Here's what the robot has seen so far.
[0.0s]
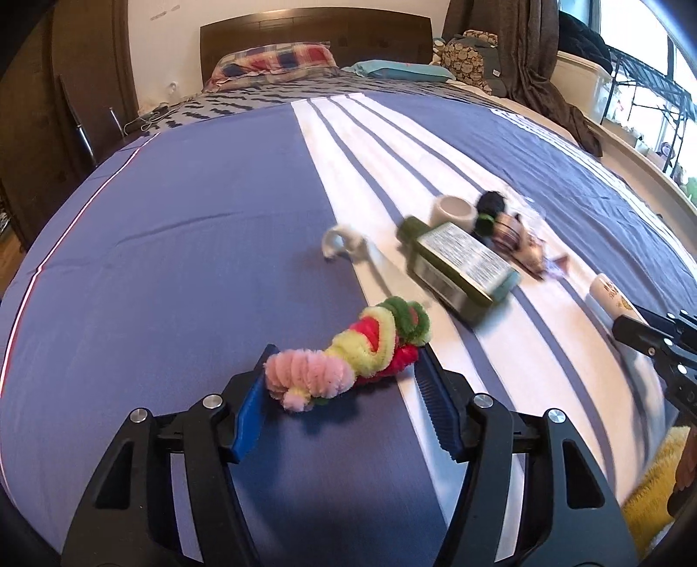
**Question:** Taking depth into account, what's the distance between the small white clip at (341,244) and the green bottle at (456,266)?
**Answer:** 7.9 centimeters.

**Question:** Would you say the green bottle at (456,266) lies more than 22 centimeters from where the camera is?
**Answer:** No.

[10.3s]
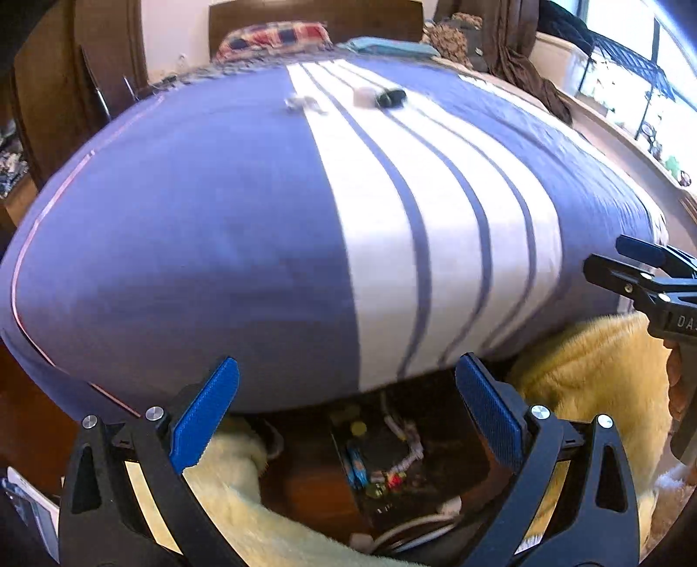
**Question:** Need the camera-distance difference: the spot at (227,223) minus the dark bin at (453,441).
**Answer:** -32.0 centimeters.

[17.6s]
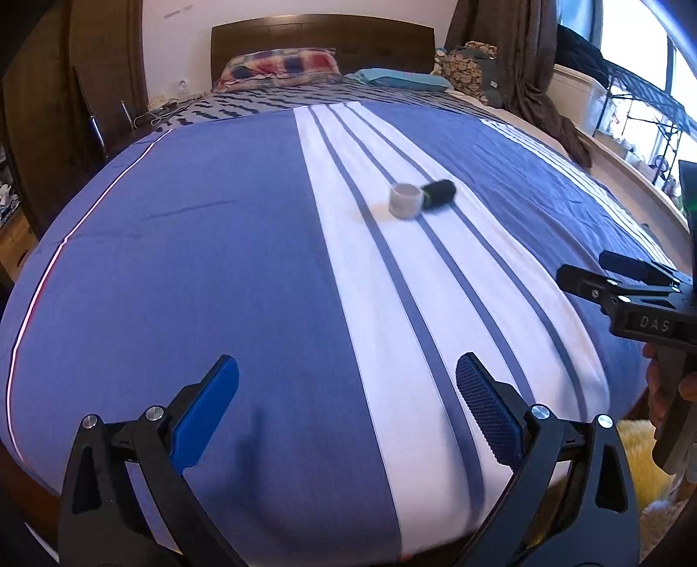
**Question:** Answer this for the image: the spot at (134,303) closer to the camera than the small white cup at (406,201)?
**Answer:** Yes.

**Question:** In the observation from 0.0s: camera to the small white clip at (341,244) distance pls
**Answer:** 18.2 centimeters.

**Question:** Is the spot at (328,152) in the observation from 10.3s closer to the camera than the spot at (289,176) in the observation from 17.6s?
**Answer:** Yes.

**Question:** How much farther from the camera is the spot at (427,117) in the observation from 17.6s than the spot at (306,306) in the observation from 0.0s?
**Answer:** 46.7 centimeters.

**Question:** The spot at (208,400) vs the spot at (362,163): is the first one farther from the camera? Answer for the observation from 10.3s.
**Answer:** No.

